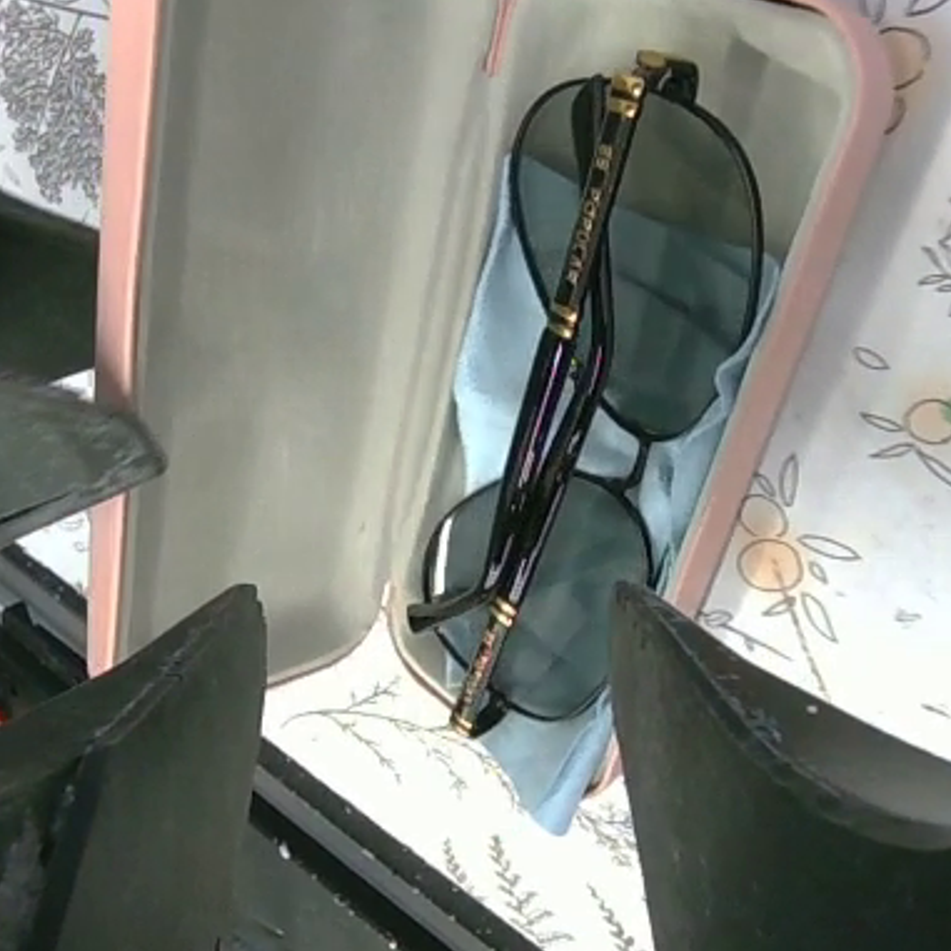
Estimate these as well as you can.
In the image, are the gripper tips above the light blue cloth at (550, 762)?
yes
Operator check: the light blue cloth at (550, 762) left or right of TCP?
right
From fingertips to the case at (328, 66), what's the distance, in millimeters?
around 89 mm
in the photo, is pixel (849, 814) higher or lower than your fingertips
lower
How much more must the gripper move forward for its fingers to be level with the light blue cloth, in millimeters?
around 17 mm
